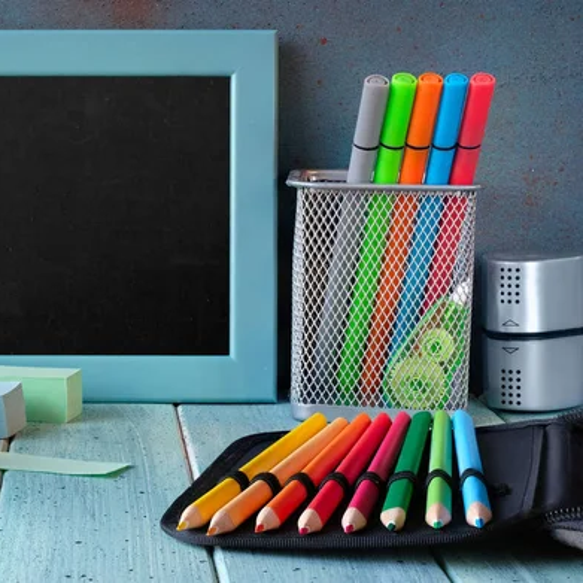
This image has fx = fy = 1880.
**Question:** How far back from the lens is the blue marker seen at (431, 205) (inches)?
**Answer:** 32.7in.

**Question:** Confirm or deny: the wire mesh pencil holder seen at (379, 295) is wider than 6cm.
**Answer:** Yes.

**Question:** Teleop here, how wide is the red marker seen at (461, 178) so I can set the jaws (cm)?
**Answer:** 0.9cm.

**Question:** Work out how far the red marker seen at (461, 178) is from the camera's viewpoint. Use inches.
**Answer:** 32.5in.

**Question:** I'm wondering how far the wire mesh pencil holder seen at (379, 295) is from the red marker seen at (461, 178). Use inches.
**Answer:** 2.5in.

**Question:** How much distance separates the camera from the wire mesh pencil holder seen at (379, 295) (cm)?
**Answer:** 84.0cm.

